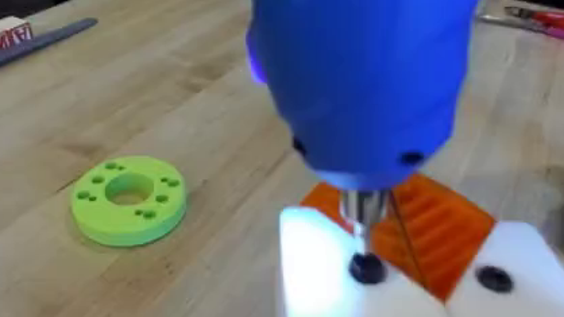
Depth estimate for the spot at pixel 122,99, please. 0.521 metres
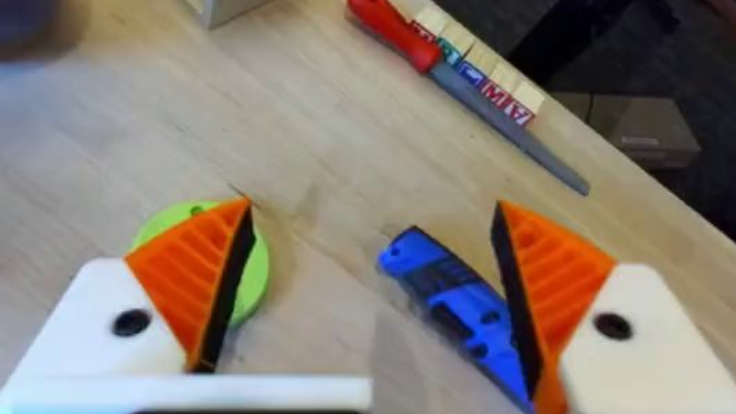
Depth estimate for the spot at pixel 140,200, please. 0.348 metres
